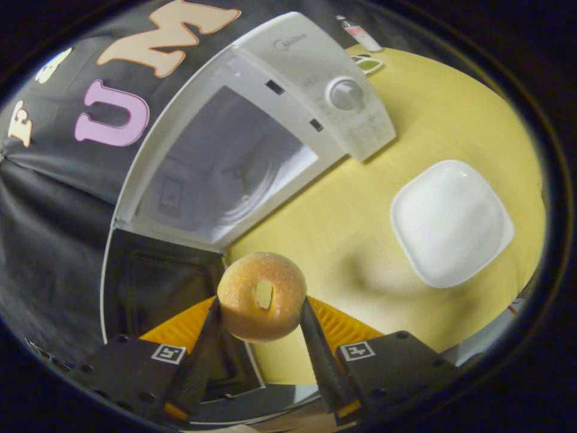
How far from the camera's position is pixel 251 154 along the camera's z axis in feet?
1.323

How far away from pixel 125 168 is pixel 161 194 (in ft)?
1.577

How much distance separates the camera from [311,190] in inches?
13.65

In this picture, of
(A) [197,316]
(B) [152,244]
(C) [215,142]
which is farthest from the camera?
(C) [215,142]

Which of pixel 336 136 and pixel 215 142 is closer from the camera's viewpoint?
pixel 336 136

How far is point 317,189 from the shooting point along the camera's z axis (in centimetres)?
33.8

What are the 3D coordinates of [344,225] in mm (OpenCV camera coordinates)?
(88, 15, 290)

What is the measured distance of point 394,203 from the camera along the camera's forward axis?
0.243 metres

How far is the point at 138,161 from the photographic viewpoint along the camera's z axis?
7.15 inches

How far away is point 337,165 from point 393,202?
12.9cm

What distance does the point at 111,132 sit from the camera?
393 millimetres

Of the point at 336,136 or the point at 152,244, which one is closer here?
the point at 336,136

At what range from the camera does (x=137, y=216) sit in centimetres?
27.4

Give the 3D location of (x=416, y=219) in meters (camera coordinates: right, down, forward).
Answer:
(0.177, 0.003, 0.219)

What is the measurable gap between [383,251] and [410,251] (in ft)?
0.137

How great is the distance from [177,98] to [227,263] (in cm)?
39.3

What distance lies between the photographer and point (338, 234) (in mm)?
291
